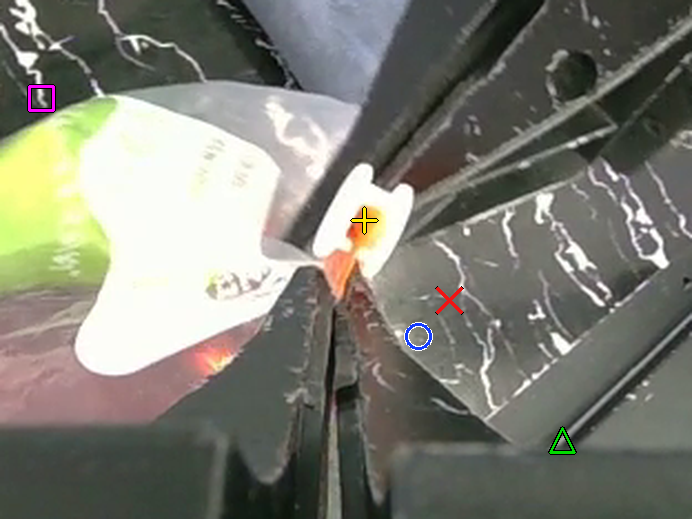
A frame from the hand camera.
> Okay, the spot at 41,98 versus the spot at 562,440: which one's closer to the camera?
spot at 41,98
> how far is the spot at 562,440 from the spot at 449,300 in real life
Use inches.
4.1
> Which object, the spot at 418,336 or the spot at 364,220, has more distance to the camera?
spot at 418,336
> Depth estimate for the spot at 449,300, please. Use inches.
18.5
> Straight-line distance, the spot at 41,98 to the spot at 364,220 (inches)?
10.6
